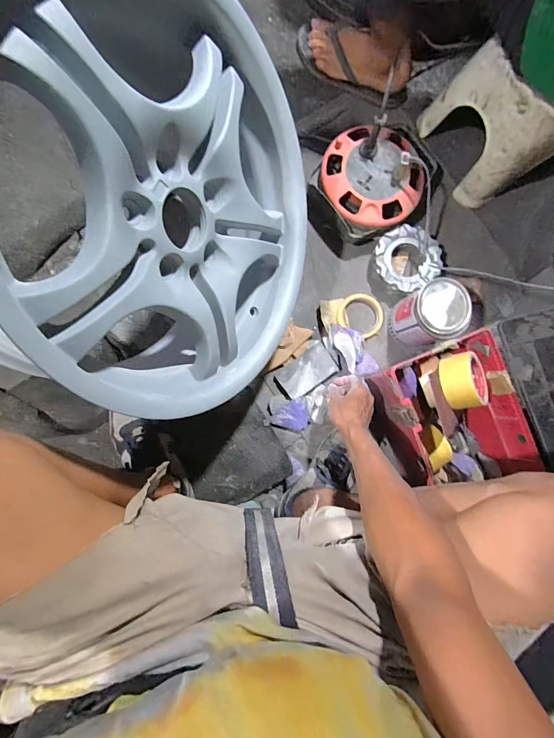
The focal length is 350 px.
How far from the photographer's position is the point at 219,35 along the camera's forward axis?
1.298ft

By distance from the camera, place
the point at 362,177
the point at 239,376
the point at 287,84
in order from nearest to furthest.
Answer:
the point at 239,376 → the point at 362,177 → the point at 287,84

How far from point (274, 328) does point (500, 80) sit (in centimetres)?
55.3

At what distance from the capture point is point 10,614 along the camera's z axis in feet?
0.945

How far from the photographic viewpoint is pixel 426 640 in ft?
0.919

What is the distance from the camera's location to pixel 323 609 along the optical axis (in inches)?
14.20

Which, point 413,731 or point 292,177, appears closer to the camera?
point 413,731

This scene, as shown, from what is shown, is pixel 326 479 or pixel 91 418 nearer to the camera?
pixel 326 479

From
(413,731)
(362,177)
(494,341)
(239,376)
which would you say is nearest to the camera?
(413,731)

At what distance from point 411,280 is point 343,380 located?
0.799 ft

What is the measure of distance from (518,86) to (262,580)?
80.5cm

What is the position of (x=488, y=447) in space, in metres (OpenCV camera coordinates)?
(0.413, 0.154, 0.684)

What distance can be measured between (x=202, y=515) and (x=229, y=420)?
9.64 inches

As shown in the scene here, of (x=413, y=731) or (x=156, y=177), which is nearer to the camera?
(x=413, y=731)

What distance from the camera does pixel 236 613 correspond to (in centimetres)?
33.5

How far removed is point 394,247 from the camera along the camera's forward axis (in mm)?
697

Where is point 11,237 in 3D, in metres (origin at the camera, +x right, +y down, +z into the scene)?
(-0.496, -0.247, 0.655)

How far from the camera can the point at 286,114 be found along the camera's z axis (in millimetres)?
477

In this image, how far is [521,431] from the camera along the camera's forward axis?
1.971ft

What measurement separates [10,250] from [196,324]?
46.7cm

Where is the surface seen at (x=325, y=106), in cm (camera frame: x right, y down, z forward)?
(10.5, -56.8, 75.7)

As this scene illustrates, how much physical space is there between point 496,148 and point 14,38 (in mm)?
721

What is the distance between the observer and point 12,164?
2.305 ft
